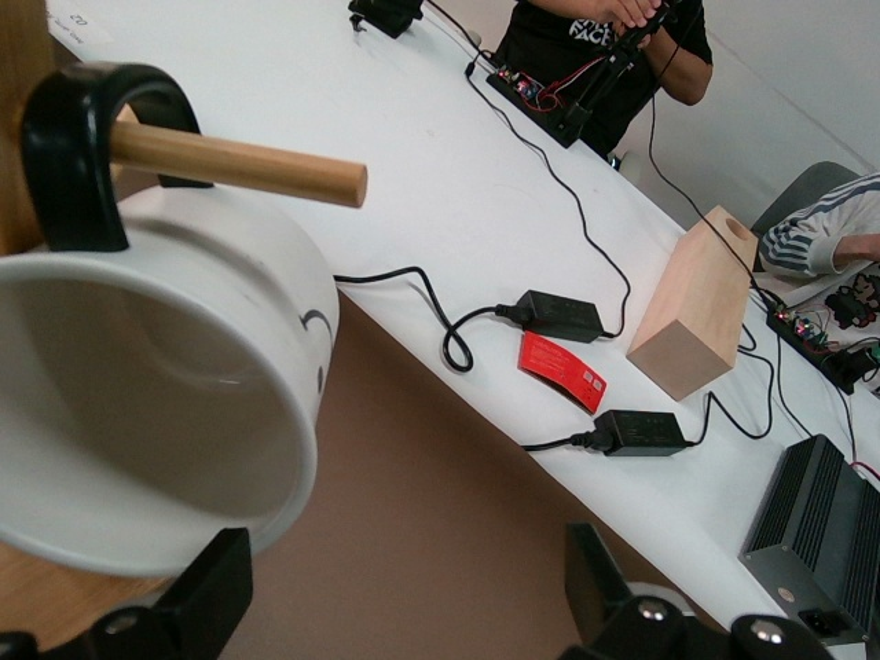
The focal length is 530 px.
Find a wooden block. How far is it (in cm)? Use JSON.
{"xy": [685, 343], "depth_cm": 64.8}
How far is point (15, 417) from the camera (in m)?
0.146
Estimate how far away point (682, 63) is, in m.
1.223
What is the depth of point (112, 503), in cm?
15.8
